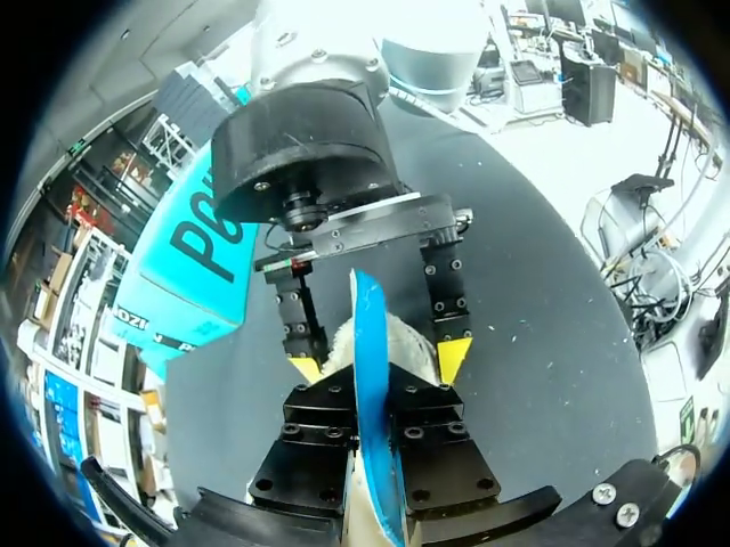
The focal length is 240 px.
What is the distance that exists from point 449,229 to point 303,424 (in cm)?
10.9

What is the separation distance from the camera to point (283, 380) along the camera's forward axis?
0.693 feet

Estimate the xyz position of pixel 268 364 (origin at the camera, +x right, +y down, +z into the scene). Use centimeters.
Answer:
(-11.0, 8.8, 22.8)

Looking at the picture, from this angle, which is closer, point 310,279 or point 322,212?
point 322,212

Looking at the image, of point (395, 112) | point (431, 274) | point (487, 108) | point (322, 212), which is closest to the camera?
point (322, 212)

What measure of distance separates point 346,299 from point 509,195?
0.619 feet

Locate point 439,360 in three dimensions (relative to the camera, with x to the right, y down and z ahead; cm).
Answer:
(3.8, 4.5, 12.7)

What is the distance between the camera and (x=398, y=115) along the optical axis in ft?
1.178

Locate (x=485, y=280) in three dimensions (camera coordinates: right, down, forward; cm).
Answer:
(8.8, 0.0, 17.5)

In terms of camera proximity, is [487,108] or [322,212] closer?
[322,212]

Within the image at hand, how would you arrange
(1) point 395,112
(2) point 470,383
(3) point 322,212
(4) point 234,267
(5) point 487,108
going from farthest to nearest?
(5) point 487,108, (1) point 395,112, (4) point 234,267, (2) point 470,383, (3) point 322,212

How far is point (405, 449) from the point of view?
0.199 ft

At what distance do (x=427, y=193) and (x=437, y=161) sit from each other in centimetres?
5.7

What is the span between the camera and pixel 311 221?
8.6cm

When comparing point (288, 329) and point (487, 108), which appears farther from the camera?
point (487, 108)

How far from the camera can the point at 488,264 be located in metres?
0.179

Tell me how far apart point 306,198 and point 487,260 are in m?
0.154

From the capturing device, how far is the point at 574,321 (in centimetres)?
12.9

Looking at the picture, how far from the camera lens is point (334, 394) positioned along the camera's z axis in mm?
86

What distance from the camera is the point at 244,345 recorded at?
10.08 inches

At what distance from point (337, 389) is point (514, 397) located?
0.399 feet

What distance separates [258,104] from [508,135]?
1745 mm

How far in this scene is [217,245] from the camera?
26.3cm
